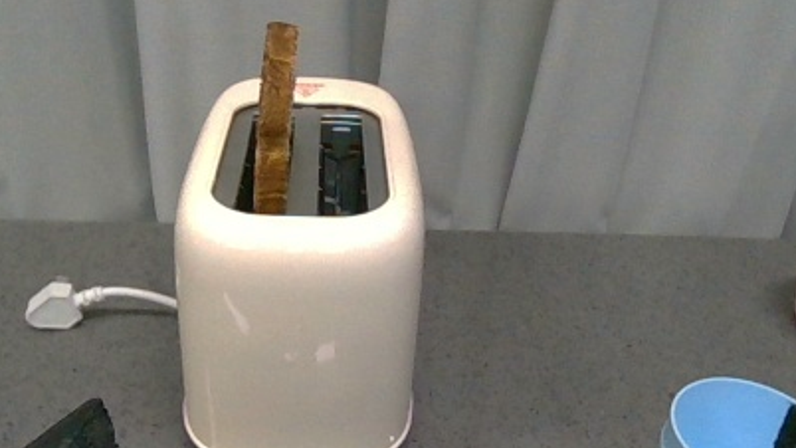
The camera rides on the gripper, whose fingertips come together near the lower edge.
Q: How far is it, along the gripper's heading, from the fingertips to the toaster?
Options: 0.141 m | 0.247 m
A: 0.247 m
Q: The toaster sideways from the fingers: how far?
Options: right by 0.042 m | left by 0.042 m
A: left by 0.042 m
